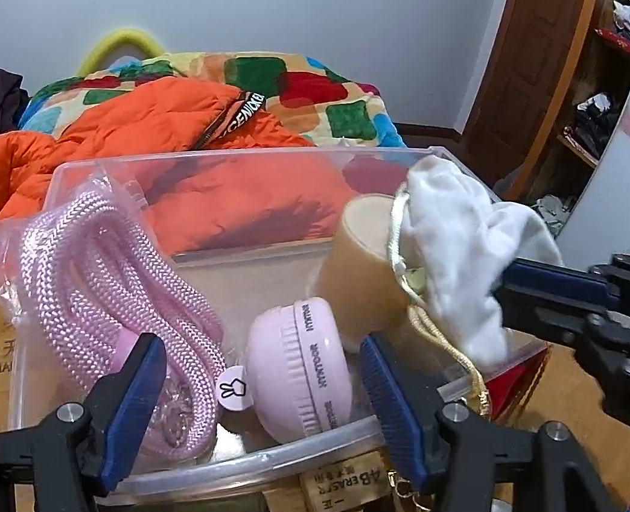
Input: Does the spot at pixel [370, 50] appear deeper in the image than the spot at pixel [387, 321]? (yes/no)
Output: Yes.
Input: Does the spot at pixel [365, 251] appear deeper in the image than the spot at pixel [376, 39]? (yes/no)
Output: No.
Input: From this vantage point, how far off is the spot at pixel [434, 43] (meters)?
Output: 1.9
